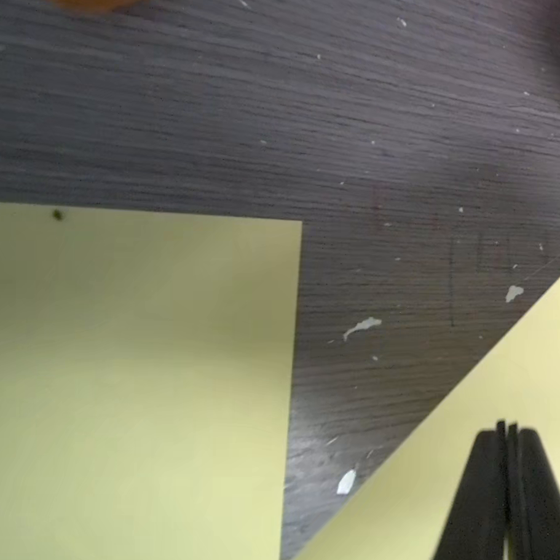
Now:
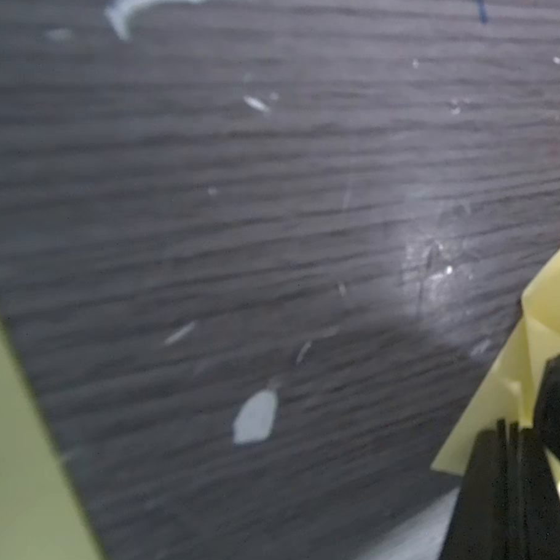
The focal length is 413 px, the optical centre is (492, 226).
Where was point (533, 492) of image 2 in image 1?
on the gripper
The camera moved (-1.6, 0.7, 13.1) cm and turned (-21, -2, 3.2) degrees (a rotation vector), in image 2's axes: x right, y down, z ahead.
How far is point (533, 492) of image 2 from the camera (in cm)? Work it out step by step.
In image 1: it moves with the camera, so can't triangulate
Estimated depth ≈ 7.4 cm
